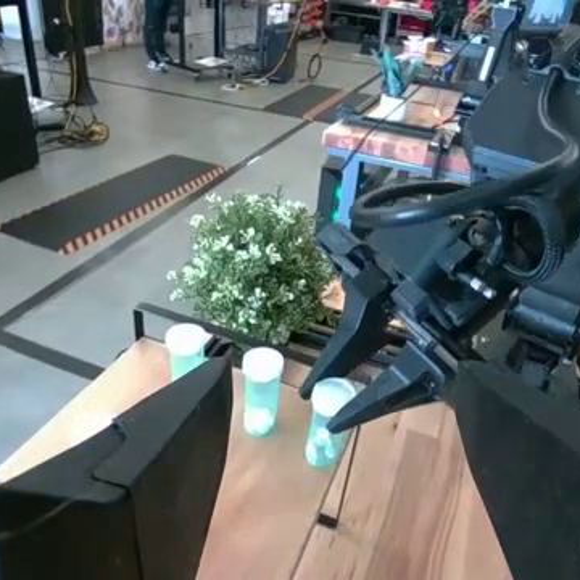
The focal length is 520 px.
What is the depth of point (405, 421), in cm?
59.3
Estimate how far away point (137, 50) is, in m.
6.06
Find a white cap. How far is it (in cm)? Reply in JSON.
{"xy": [261, 361], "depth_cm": 34.7}
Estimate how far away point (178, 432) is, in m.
0.07
